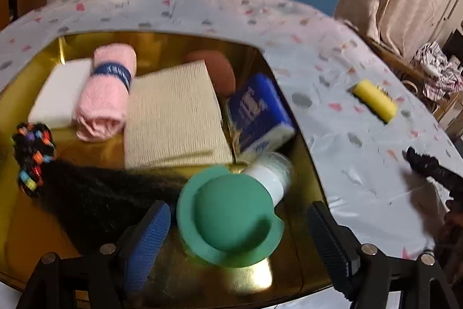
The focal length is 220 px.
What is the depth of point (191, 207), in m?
0.137
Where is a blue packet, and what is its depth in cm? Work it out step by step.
Location: (260, 117)
Edges: (231, 128), (282, 103)
Apparent span = sqrt((282 - 231)**2 + (128 - 103)**2) = 57 px
Real span ~ 5.2 cm
Depth = focal length * real span / apparent span = 220 * 5.2 / 57 = 20.1 cm
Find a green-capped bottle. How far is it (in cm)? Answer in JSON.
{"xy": [231, 212], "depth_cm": 13.3}
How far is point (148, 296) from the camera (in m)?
0.111
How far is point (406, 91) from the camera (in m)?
0.596
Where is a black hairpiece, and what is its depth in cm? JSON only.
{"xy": [108, 197], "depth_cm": 12.0}
